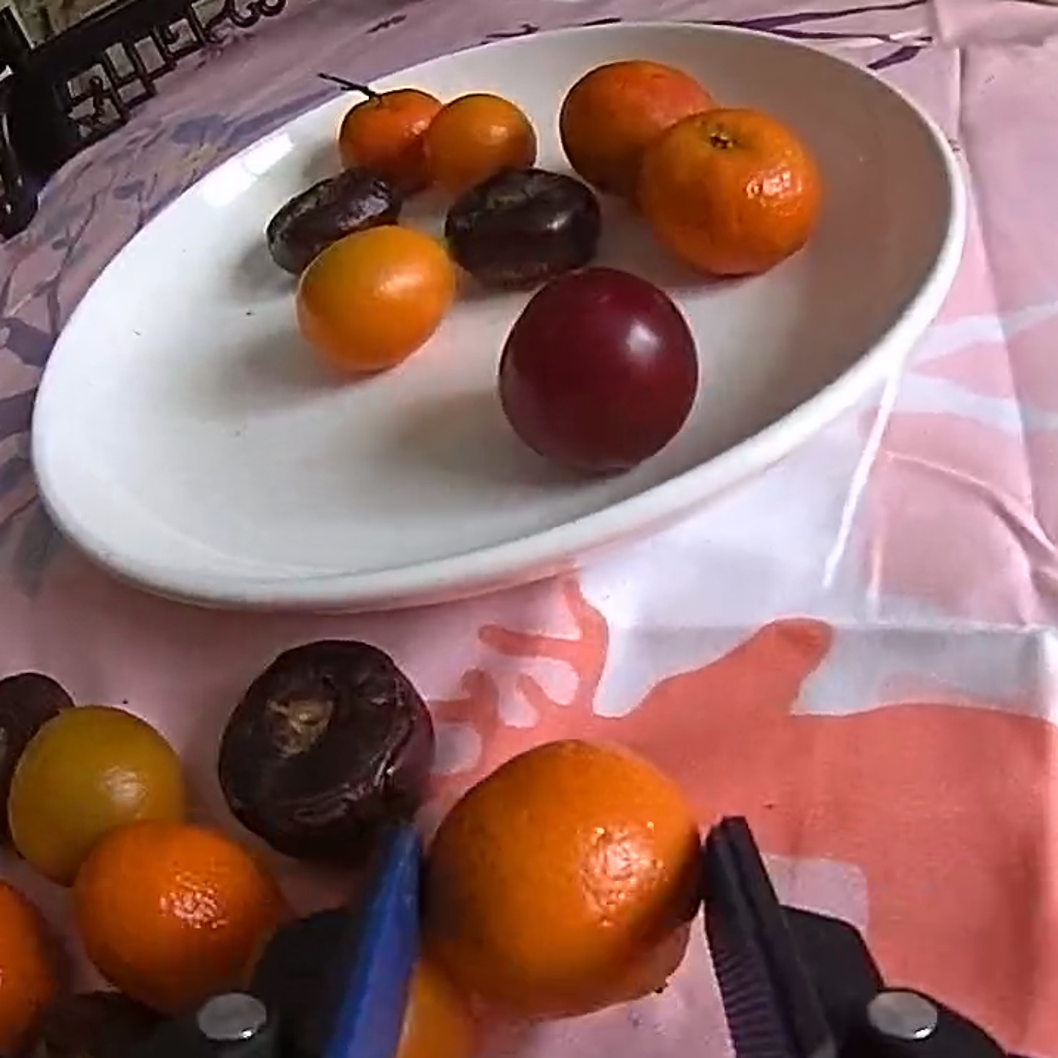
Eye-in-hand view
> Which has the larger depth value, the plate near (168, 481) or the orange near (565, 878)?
The farther one is the plate.
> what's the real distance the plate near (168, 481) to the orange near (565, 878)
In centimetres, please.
Close to 16.2 cm.
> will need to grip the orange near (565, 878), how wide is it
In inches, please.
Something like 1.3 in.
